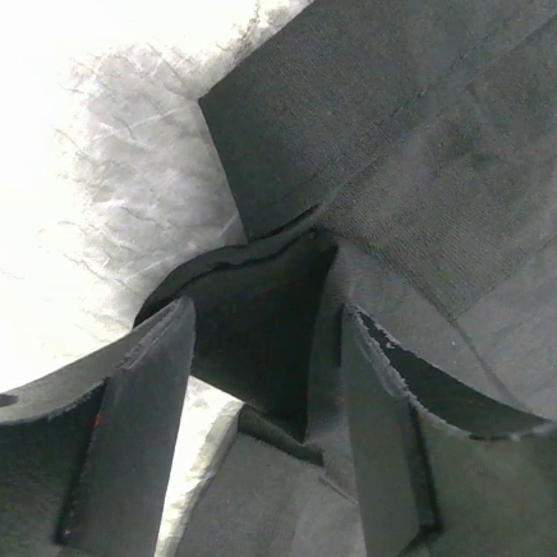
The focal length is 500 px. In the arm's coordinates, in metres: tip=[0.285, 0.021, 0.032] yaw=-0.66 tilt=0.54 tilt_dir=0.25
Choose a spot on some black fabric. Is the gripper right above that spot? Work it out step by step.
Black fabric: at (492, 136)
Going straight down, the gripper lands at: (249, 284)
Error right in the picture ≈ 0.092 m
Error up in the picture ≈ 0.041 m
Picture right, in the arm's axes = (cos(yaw), sin(yaw)) = (cos(-0.66), sin(-0.66)) = (0.790, -0.613)
Picture up, in the arm's axes = (-sin(yaw), cos(yaw)) = (0.613, 0.790)
Move = error right · picture right + error up · picture up = 0.092 · (0.790, -0.613) + 0.041 · (0.613, 0.790) = (0.098, -0.024) m
Target = tip + move = (0.285, 0.021) + (0.098, -0.024) = (0.383, -0.003) m
Distance to move = √(0.098² + (-0.024)²) = 0.101 m
Lined up (within 0.02 m)? 0.101 ≥ 0.02, so no
